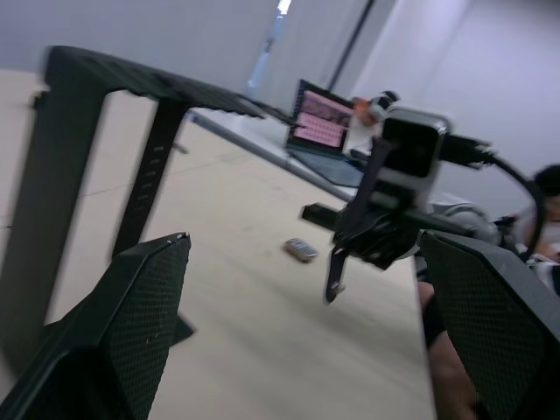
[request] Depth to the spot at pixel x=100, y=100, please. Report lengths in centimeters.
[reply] 12.4 centimetres
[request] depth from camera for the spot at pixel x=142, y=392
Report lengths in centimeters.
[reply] 6.9 centimetres
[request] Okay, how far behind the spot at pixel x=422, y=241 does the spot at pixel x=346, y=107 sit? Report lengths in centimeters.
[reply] 116.2 centimetres
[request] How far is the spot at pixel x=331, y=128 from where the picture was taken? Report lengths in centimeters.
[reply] 125.4 centimetres
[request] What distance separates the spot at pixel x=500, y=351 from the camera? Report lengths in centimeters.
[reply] 6.7 centimetres
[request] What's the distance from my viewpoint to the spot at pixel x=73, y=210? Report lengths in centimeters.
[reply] 14.1 centimetres
